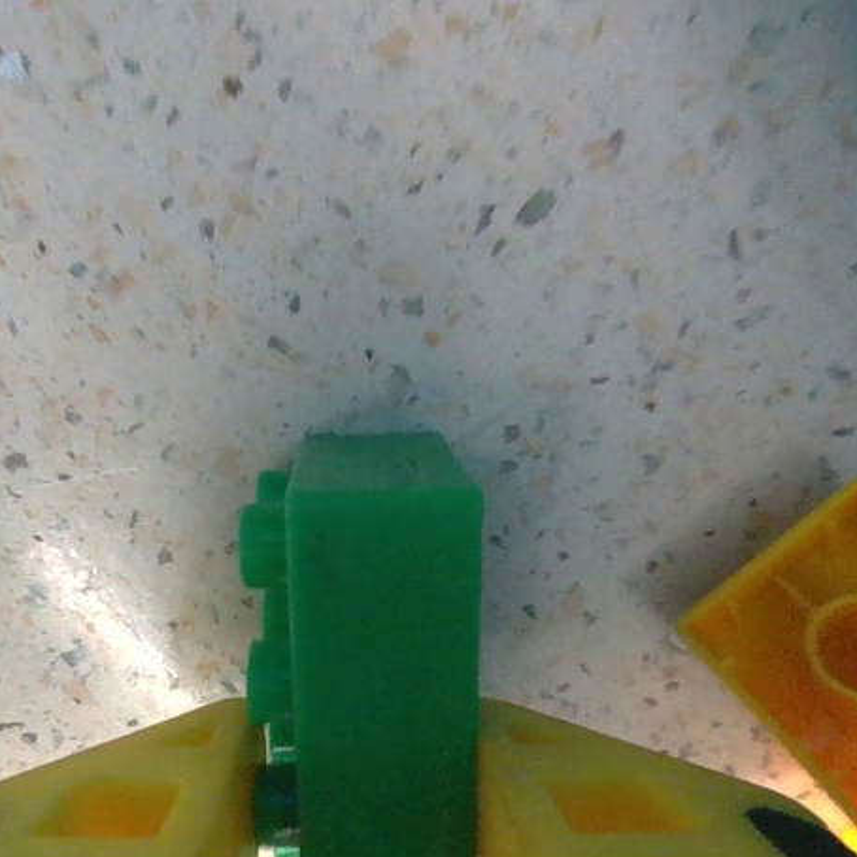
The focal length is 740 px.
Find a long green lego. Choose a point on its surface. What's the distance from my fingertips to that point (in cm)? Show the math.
Where the fingertips would meet: at (359, 735), depth ≈ 9.3 cm
Long green lego: at (359, 538), depth ≈ 7.2 cm
Forward = object depth − fingertip depth = 7.2 − 9.3 = -2.1 cm
Right of the fingertips ≈ 0.0 cm
Down from the fingertips ≈ -2.7 cm
Distance = √(forward² + right² + down²) = √((-2.1)² + 0.0² + (-2.7)²) = 3.4 cm
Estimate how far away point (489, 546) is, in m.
0.104
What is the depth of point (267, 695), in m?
0.079
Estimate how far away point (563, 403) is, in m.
0.100
